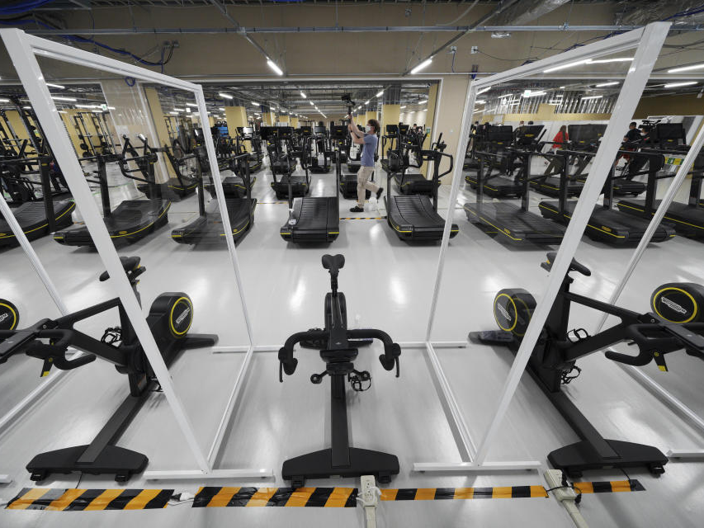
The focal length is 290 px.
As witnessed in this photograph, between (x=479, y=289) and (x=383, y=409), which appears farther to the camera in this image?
(x=479, y=289)

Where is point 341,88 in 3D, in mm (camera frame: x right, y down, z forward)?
(-658, -9764, 16360)

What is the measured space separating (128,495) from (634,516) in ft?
9.42

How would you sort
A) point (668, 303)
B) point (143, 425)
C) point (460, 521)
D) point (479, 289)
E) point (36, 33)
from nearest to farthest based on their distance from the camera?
point (460, 521)
point (143, 425)
point (668, 303)
point (479, 289)
point (36, 33)

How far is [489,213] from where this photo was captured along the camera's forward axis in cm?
580

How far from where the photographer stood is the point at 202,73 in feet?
26.8

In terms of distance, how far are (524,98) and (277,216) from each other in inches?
548

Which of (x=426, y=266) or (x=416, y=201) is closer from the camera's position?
(x=426, y=266)

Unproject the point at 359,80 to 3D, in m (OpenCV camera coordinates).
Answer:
(0.19, -5.45, 8.74)

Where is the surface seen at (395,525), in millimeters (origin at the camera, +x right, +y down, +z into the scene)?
(232, 1428, 1617)

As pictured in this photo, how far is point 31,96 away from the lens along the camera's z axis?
84 cm

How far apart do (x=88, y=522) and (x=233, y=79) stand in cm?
964

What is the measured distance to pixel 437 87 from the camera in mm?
9019

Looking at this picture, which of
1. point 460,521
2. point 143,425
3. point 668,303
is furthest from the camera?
point 668,303

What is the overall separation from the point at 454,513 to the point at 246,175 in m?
6.00

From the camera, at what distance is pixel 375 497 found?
5.37 feet

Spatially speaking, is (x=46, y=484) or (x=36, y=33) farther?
(x=36, y=33)

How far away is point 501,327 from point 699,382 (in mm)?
1532

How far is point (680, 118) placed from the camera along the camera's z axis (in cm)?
1039

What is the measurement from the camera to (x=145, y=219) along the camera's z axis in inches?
208

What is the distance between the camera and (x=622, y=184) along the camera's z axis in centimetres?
824

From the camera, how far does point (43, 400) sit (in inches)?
87.1

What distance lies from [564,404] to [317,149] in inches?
480
